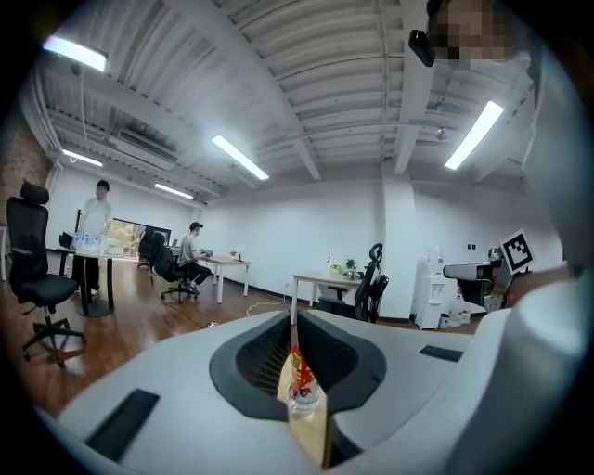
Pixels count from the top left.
How far away does the surface at (339, 234) sit from the point where this was shot (feet)? -> approximately 8.7 feet
What's the distance to the surface at (378, 120) from the camera position (feet)? -> approximately 4.8 feet
Of the surface at (248, 142) and the surface at (279, 259), which is a longer way from the camera? -> the surface at (279, 259)
distance camera the surface at (201, 141)
I need it in feet. -> approximately 6.9 feet
